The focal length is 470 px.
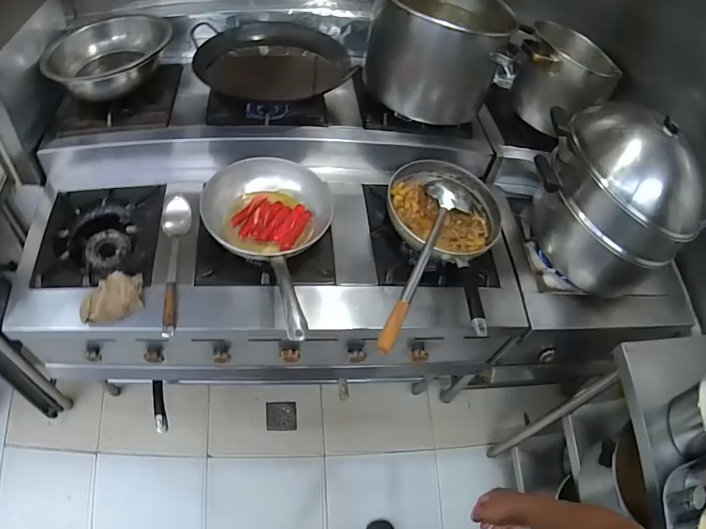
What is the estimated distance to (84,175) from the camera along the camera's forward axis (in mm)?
1066

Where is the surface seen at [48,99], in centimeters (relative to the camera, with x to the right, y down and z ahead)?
(-76.9, -46.4, 99.3)

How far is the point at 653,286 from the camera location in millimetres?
1002

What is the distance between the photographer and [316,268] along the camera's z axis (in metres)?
0.989

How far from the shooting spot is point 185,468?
1.341 m

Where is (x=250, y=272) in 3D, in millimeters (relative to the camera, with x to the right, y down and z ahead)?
(-207, 16, 943)

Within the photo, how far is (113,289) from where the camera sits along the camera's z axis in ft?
2.730

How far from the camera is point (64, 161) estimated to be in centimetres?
105.1

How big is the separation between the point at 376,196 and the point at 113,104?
70.3 centimetres

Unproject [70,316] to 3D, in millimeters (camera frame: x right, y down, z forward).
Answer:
(-580, 99, 840)

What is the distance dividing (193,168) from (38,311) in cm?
53.4

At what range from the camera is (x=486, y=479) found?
1.465m

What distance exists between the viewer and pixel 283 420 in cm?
148.4

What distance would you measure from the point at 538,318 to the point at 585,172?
0.343 m

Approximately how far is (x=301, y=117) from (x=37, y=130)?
2.210 feet

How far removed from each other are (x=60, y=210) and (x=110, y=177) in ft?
0.571

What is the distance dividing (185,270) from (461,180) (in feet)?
2.219

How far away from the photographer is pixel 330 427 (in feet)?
4.887
